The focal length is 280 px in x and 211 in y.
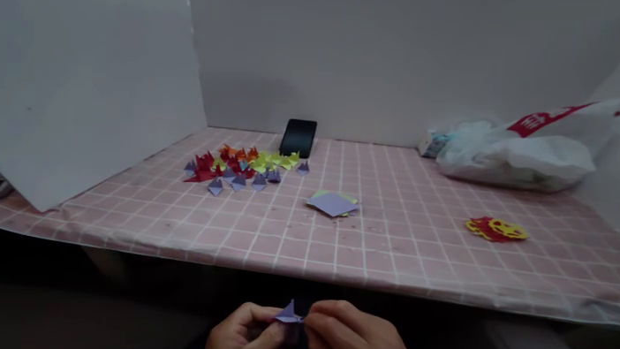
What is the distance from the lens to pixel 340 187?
1.900ft

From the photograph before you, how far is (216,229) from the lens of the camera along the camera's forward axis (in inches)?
15.36

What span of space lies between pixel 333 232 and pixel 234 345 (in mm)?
260

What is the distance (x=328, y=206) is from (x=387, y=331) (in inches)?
12.14

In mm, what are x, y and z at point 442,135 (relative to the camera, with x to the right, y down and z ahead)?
(323, -113, 789)

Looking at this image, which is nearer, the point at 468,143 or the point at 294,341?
the point at 294,341

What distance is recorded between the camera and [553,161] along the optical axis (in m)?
0.597

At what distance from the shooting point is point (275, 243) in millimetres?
375

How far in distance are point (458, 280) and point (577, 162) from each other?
1.416 feet

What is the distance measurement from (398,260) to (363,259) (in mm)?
51

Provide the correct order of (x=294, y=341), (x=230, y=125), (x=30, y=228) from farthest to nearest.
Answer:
(x=230, y=125)
(x=30, y=228)
(x=294, y=341)

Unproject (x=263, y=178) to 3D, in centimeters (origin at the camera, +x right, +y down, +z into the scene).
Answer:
(-9.5, 1.3, 56.4)

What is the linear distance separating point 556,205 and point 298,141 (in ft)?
1.868

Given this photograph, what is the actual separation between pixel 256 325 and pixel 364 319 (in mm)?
116

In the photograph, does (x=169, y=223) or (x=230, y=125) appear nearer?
(x=169, y=223)

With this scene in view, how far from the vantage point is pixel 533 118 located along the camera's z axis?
2.269 feet

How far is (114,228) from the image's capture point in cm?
36.3

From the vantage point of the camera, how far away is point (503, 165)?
64.8 cm

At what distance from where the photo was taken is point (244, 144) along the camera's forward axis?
2.497ft

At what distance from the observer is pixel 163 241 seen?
1.143 ft

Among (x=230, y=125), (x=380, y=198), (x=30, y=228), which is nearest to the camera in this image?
(x=30, y=228)

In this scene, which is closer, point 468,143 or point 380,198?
point 380,198

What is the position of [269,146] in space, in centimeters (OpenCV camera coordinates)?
(-10.7, -8.9, 74.1)
